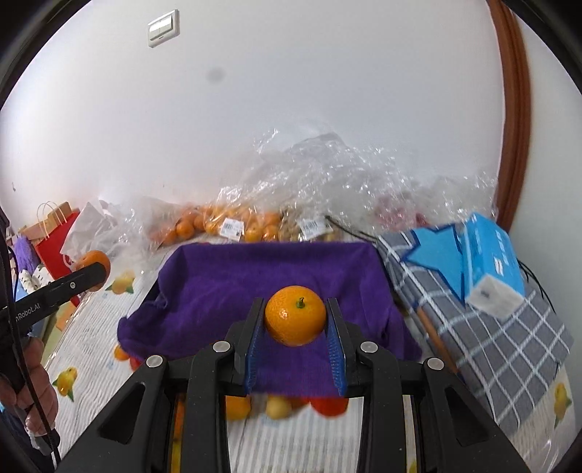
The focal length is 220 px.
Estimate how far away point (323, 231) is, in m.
0.378
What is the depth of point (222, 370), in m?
0.069
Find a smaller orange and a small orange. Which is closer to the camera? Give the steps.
Smaller orange: at (184, 229), depth ≈ 44.4 cm
Small orange: at (295, 311), depth ≈ 10.0 cm
Compare the depths: 10.0 < 44.4
Closer to the camera: small orange
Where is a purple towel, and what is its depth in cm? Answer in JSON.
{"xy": [209, 286], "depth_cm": 32.6}
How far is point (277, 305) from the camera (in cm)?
10.5
